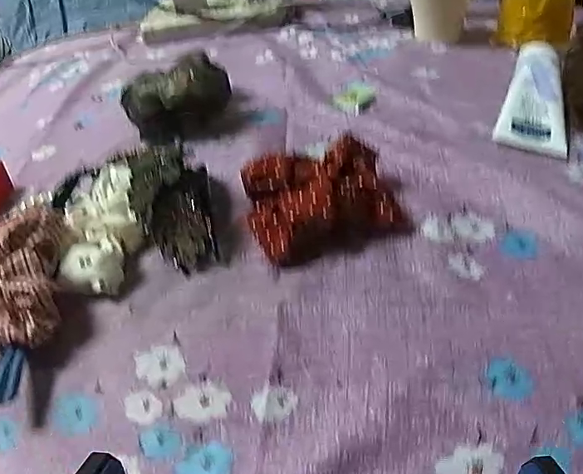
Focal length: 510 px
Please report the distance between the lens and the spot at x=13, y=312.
Around 25.5 cm
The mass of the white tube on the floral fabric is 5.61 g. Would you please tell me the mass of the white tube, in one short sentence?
The white tube has a mass of 5.61 g.
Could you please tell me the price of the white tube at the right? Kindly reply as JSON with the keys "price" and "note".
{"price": null, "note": "The price can't be told from the photo."}
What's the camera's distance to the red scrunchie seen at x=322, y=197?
Around 28.2 cm
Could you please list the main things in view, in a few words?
Scrunchies, a white tube, floral fabric
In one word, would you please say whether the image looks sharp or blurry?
Blurry
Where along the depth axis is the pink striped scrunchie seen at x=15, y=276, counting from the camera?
Around 26.6 cm
